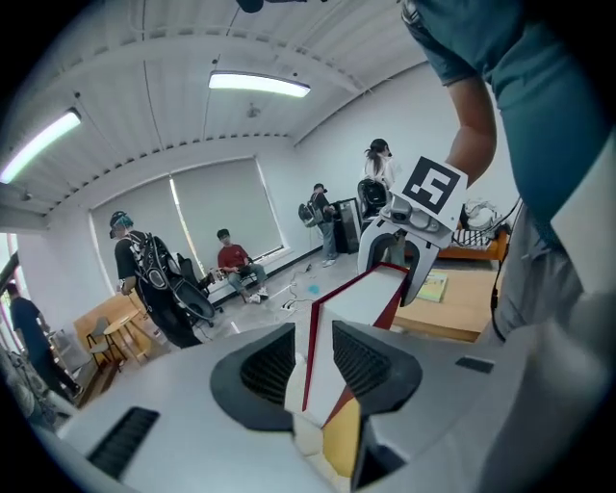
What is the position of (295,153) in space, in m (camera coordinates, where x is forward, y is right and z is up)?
(2.996, -0.339, 2.169)

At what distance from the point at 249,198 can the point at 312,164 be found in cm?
149.6

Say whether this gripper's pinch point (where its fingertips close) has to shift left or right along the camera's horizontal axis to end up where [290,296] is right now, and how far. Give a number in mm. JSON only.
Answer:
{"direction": "left", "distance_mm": 288}

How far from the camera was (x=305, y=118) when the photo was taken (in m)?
2.24

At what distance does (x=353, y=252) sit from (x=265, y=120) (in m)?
2.89

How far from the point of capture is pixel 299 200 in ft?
10.36

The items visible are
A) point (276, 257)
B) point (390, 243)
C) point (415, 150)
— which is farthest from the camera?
point (276, 257)

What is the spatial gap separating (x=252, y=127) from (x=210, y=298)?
120.75 inches

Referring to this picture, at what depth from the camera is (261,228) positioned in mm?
2836

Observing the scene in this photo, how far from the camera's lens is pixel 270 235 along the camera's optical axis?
296.6cm

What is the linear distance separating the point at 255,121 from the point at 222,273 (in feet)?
8.75

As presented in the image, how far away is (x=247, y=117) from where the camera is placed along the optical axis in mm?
1766

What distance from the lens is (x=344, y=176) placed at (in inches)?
98.18

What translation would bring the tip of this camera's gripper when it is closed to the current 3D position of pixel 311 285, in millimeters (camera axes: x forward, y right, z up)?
(1917, 1, -482)

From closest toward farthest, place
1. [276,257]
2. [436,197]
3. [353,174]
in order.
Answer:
[436,197]
[353,174]
[276,257]

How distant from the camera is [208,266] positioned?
2.29m

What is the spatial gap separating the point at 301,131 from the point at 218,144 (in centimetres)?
167.0

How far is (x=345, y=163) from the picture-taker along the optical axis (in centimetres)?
236.1

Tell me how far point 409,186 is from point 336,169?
2.80 metres

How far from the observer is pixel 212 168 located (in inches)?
86.16

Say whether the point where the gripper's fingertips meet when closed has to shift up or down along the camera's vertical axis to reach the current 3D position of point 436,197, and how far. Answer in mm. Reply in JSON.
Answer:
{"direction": "up", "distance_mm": 108}

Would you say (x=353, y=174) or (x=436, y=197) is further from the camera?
(x=353, y=174)

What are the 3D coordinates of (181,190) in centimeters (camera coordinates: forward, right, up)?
(193.0, -223.3, 99.9)

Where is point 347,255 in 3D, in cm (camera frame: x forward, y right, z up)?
(267.5, 69.7, -14.7)

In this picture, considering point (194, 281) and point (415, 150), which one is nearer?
point (415, 150)

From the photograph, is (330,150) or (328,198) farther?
(328,198)

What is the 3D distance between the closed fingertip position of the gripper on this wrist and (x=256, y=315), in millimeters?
1887
